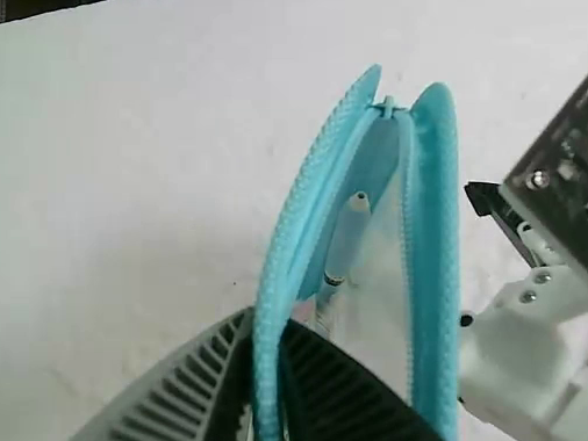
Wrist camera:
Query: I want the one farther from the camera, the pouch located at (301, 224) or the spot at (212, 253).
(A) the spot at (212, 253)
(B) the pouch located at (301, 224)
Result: A
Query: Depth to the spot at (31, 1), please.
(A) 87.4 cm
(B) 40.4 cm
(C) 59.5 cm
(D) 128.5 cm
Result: D
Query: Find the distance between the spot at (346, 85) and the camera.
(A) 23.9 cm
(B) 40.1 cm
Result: B
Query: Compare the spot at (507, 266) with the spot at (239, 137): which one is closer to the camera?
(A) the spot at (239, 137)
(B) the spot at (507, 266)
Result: B
